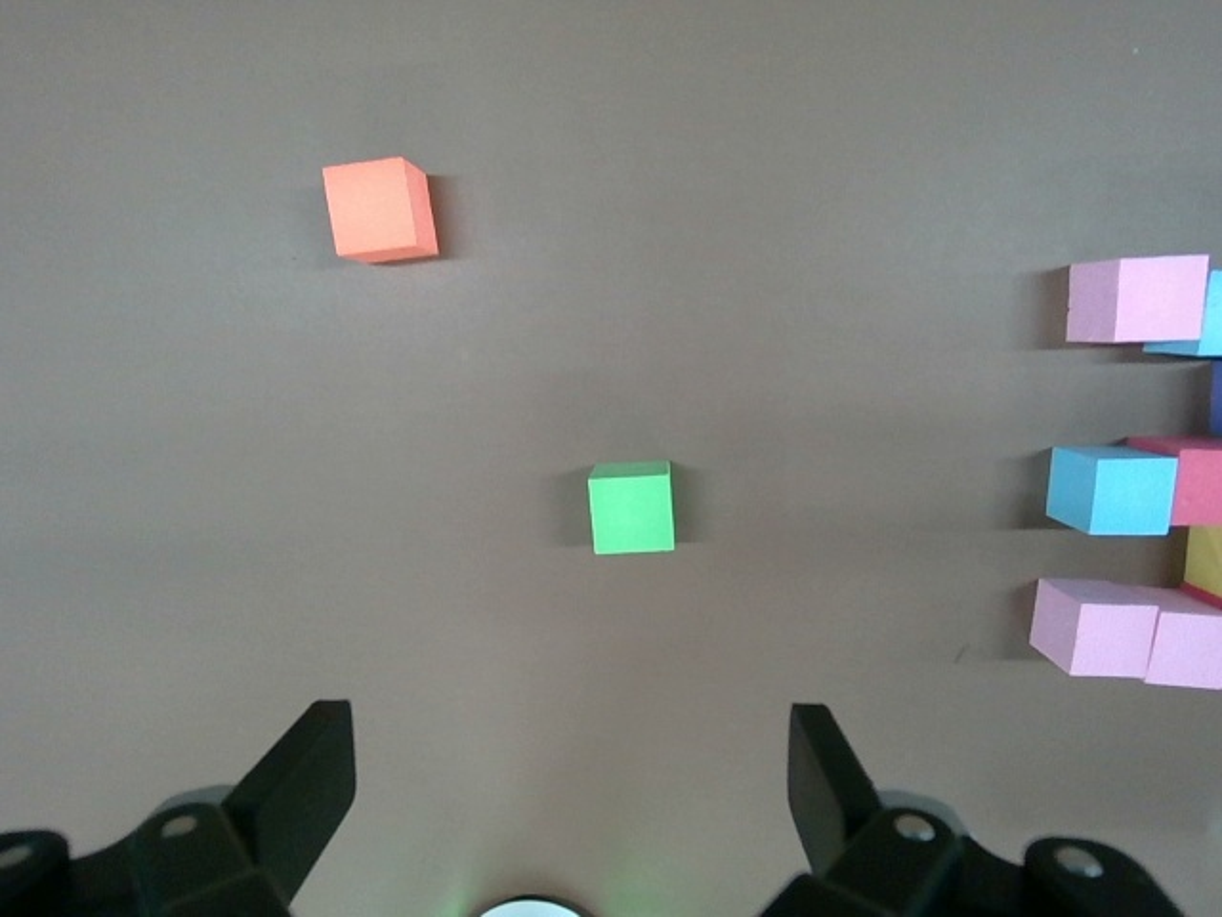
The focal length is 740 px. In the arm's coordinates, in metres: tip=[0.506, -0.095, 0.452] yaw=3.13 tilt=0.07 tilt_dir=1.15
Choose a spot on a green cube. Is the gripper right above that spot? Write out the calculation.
Green cube: at (631, 505)
Spot straight below the gripper: (618, 462)
Gap right in the picture ≈ 0.009 m
Gap up in the picture ≈ -0.028 m
Picture right, in the arm's axes = (cos(yaw), sin(yaw)) = (cos(3.13), sin(3.13)) = (-1.000, 0.012)
Picture up, in the arm's axes = (-sin(yaw), cos(yaw)) = (-0.012, -1.000)
Move = gap right × picture right + gap up × picture up = 0.009 × (-1.000, 0.012) + (-0.028) × (-0.012, -1.000) = (-0.009, 0.028) m
Target = tip + move = (0.506, -0.095) + (-0.009, 0.028) = (0.497, -0.067) m
Length of the move = √((-0.009)² + 0.028²) = 0.029 m
Lined up (within 0.02 m)? 0.029 ≥ 0.02, so no
